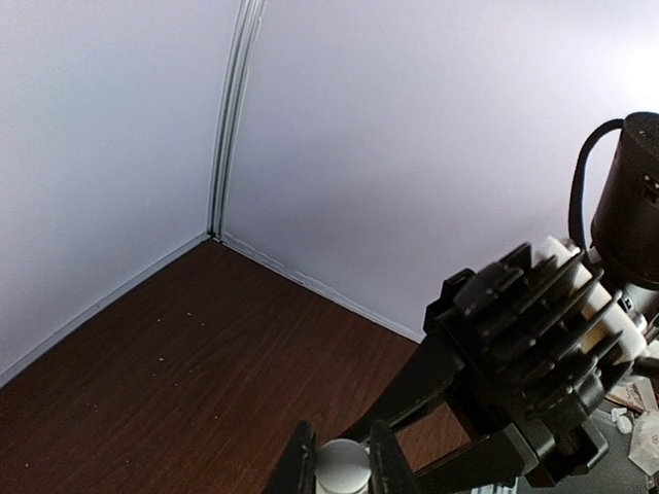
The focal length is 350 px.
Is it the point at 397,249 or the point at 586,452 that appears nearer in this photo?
the point at 586,452

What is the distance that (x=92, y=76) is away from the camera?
360 mm

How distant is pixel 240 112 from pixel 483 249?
56.8 centimetres

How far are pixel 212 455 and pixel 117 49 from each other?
59.6 centimetres

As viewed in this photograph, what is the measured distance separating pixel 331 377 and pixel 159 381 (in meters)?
0.28

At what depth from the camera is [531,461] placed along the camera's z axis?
0.300 feet

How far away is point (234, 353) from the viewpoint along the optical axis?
55.3 cm

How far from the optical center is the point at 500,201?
556 mm

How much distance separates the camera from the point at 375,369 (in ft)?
1.99

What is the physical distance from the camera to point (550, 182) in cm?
50.6

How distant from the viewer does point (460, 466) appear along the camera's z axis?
101mm

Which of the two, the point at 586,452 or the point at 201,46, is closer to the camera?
the point at 586,452

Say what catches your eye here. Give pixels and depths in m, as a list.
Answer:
- metal corner rail [229, 113]: 0.672 m

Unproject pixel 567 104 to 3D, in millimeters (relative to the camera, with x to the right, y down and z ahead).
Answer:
(371, -248, 440)

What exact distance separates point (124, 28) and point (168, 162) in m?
0.28

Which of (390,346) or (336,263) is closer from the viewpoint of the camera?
(390,346)

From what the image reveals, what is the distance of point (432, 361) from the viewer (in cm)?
12.4

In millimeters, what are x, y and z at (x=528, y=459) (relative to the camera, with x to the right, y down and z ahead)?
(64, 69, 92)
